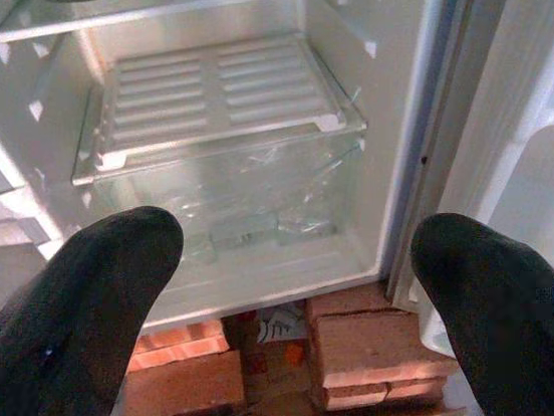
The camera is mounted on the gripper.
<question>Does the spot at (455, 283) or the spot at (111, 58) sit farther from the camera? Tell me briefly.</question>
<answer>The spot at (111, 58) is further.</answer>
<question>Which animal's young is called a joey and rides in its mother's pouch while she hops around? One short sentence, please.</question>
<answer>A kangaroo's young is called a joey.</answer>
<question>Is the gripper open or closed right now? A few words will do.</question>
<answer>It is open.</answer>
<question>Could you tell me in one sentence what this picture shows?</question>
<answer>Two dark gripper fingers are in front of an open, mostly empty white refrigerator with a clear drawer, standing above some reddish bricks.</answer>
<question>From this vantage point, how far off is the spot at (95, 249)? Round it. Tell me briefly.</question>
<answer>The spot at (95, 249) sits about 7 cm away.</answer>
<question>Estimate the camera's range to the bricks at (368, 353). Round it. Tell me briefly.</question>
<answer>Close to 60 cm.</answer>
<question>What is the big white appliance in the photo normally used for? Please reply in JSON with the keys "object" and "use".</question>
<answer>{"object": "refrigerator", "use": "keeping food and drinks cold"}</answer>
